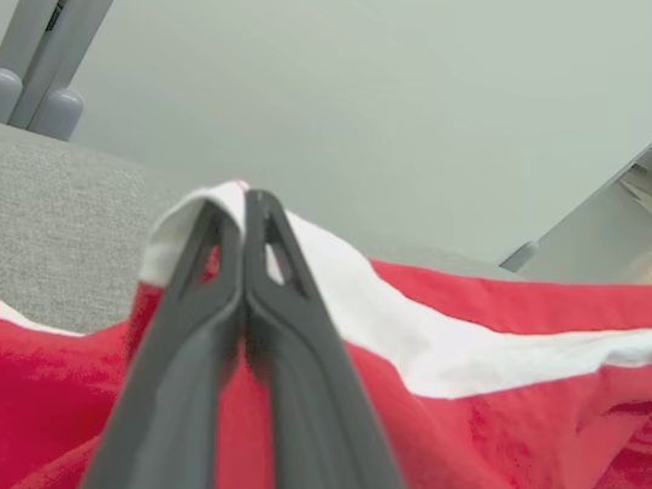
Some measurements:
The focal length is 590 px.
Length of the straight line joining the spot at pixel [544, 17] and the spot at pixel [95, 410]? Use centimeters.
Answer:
about 77.1 centimeters
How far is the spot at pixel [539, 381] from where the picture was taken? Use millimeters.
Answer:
about 207 millimeters
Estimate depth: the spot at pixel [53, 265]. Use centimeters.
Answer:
about 23.6 centimeters
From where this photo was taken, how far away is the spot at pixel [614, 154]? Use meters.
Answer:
about 1.090 meters
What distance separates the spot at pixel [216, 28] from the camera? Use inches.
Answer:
about 23.1 inches
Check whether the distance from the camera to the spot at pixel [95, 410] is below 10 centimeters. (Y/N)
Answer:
N
